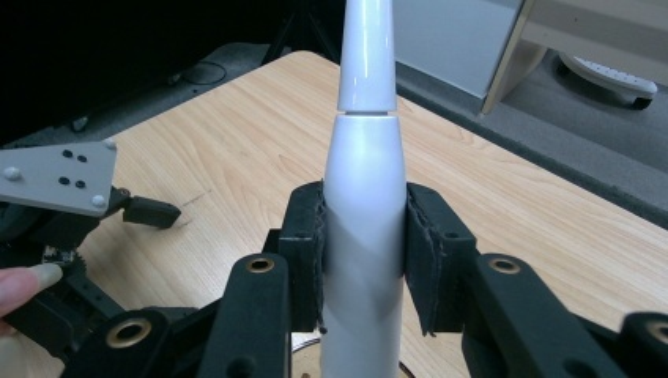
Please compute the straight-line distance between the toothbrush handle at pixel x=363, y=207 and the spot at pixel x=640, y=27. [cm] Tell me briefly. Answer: The distance from the toothbrush handle at pixel x=363, y=207 to the spot at pixel x=640, y=27 is 127.4cm.
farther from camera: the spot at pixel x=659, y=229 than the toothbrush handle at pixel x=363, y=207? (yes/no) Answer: yes
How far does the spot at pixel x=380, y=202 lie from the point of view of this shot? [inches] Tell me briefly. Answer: The depth of the spot at pixel x=380, y=202 is 3.4in.
